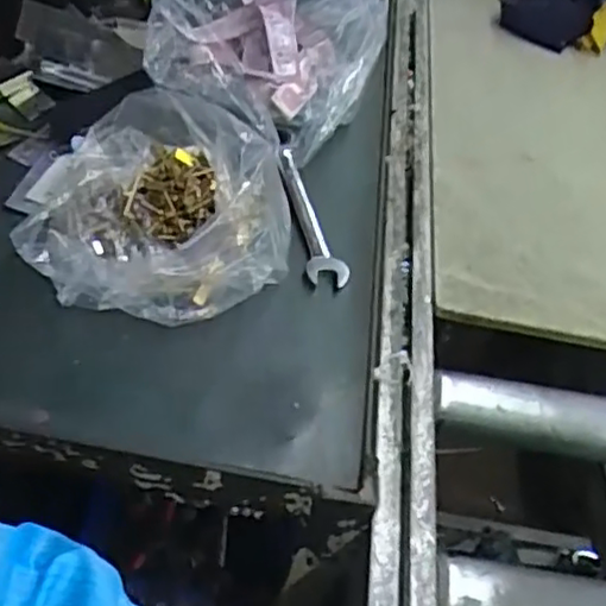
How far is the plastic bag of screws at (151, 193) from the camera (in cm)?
56.4
